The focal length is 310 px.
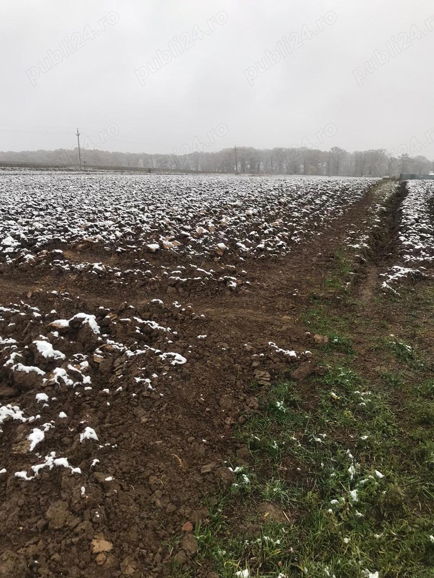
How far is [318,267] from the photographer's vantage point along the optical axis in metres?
8.57

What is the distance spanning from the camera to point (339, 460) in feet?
10.5

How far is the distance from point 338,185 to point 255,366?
104 ft

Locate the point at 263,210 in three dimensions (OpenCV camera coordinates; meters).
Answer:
(2.28, -3.86, 15.09)

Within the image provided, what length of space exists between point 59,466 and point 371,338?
488 centimetres

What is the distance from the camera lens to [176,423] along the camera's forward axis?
356cm

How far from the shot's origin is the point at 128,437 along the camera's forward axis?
10.9 ft

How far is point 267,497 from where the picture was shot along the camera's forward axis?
2.90 m

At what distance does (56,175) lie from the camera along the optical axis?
35.8 m

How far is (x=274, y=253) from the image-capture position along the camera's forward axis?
9.40 meters

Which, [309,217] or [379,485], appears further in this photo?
[309,217]

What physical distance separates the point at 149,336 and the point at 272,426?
239 centimetres

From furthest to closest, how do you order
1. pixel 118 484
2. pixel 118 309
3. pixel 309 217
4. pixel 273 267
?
pixel 309 217 > pixel 273 267 > pixel 118 309 > pixel 118 484

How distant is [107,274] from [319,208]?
1319cm

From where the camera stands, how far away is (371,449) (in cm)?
332

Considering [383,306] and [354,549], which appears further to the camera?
[383,306]

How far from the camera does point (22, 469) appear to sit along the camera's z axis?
2867mm

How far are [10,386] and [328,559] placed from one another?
12.6ft

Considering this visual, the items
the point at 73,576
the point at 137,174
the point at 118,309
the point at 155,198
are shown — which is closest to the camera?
the point at 73,576

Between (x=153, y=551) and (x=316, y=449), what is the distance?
6.08ft

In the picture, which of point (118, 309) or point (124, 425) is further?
point (118, 309)

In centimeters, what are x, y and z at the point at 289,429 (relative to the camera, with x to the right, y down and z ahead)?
(85, 164, 359)

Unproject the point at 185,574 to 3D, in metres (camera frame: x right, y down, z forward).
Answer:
(-0.25, 2.23, 2.38)
